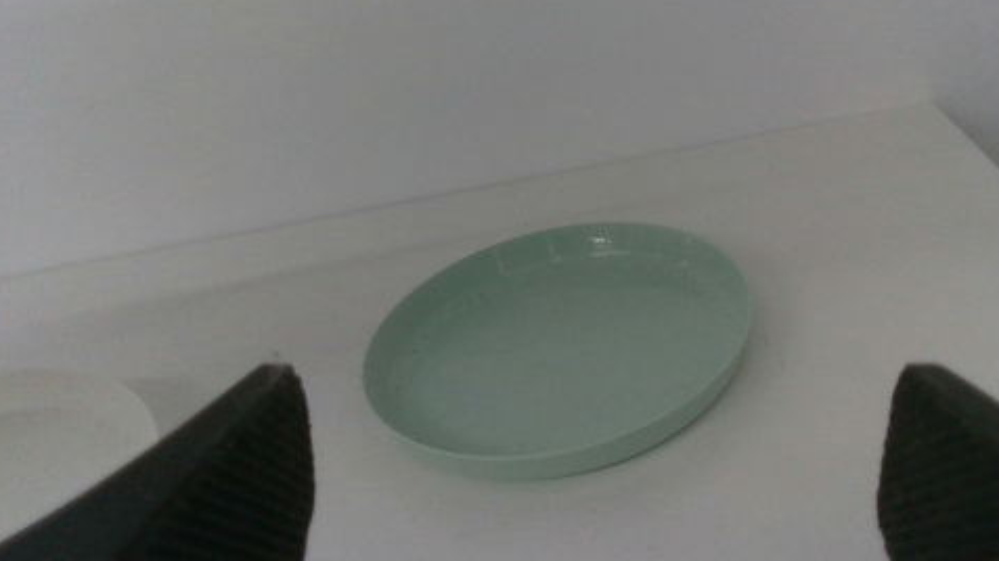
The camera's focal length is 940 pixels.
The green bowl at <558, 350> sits 33.7 cm from the gripper's fingertips.
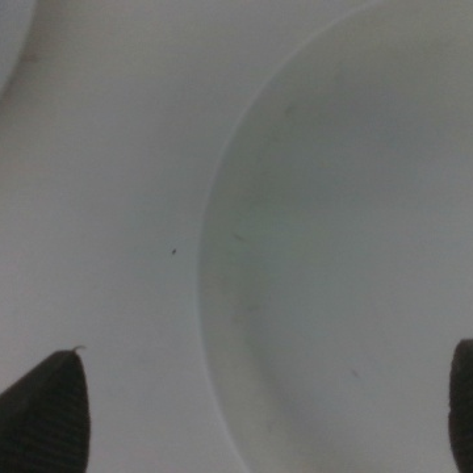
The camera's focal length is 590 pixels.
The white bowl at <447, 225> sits 9.6 cm from the gripper's fingertips.
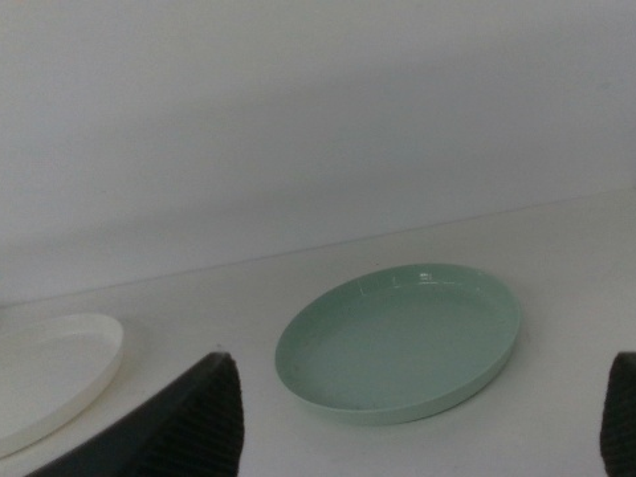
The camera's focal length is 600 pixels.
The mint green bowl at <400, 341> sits 34.0 cm from the gripper's fingertips.
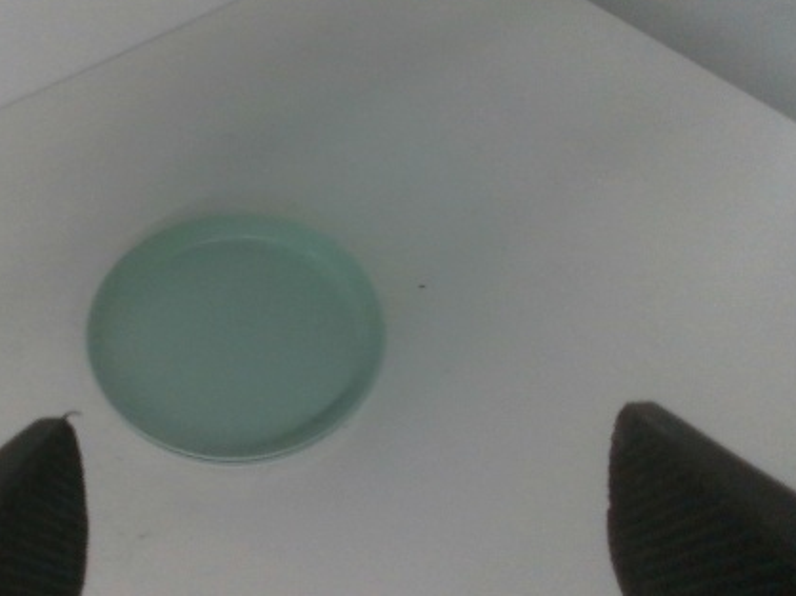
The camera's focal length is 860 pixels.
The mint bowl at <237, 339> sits 43.9 cm from the gripper's fingertips.
